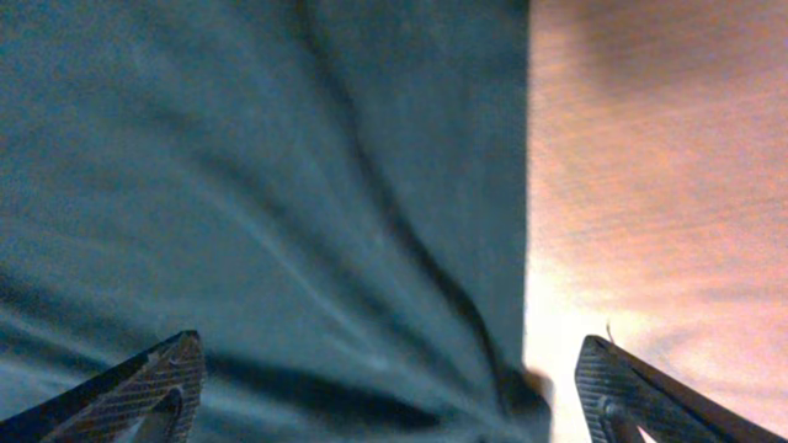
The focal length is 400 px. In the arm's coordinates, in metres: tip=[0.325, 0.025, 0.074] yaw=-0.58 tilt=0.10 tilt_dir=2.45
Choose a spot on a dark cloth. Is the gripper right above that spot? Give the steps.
Dark cloth: at (264, 148)
Spot straight below the gripper: (412, 217)
Gap right in the picture ≈ -0.063 m
Gap up in the picture ≈ 0.029 m
Picture right, in the arm's axes = (cos(yaw), sin(yaw)) = (cos(-0.58), sin(-0.58)) = (0.836, -0.548)
Picture up, in the arm's axes = (-sin(yaw), cos(yaw)) = (0.548, 0.836)
Move = gap right × picture right + gap up × picture up = -0.063 × (0.836, -0.548) + 0.029 × (0.548, 0.836) = (-0.037, 0.059) m
New position = tip + move = (0.325, 0.025) + (-0.037, 0.059) = (0.288, 0.084) m
Distance to move = √((-0.037)² + 0.059²) = 0.070 m
Lined up (within 0.02 m)? 0.070 ≥ 0.02, so no
